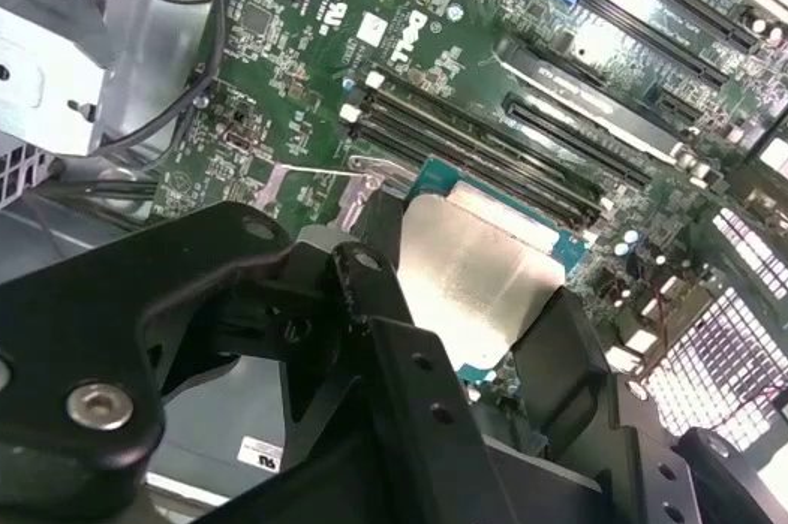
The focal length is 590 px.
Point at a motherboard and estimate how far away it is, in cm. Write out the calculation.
Pixel: (375, 26)
Opposite edges: (189, 131), (764, 131)
Size in the image = 764 − 189 = 575 px
Actual size ≈ 31.3 cm
Distance = focal length × actual size ÷ size in the image = 590 × 31.3 ÷ 575 = 32.1 cm
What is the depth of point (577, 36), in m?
0.29
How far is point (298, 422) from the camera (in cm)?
10.1
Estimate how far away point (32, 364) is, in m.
0.06
